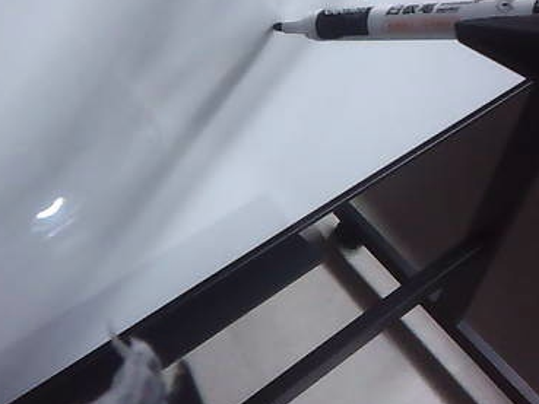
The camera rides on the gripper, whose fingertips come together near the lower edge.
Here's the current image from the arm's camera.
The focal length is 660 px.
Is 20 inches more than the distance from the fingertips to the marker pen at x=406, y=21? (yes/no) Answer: Yes
